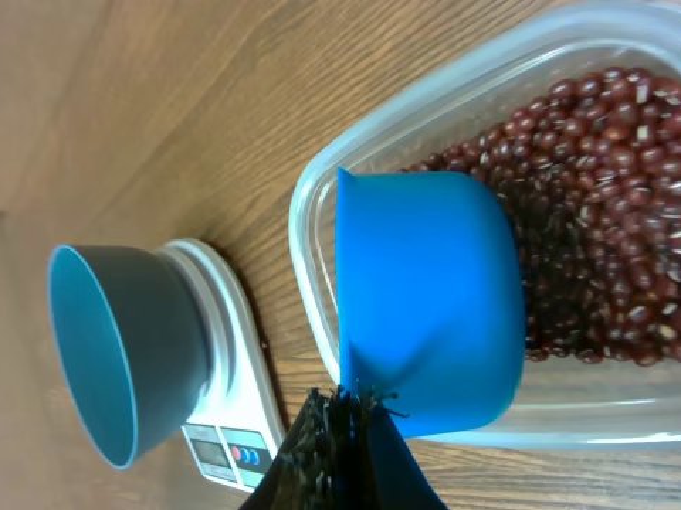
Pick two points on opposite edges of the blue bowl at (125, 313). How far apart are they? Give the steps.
Real size ~ 13.6 cm
Edges: (107, 247), (156, 444)
Apparent size = sqrt((156 - 107)**2 + (444 - 247)**2) = 203 px
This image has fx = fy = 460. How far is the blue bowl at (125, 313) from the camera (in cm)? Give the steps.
Distance = focal length * real size / apparent size = 460 * 13.6 / 203 = 30.8 cm
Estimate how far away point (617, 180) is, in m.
0.14
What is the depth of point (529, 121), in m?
0.15
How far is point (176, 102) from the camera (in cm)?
38.8
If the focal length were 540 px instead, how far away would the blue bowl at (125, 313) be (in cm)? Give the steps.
Distance = focal length * real size / apparent size = 540 * 13.6 / 203 = 36.2 cm
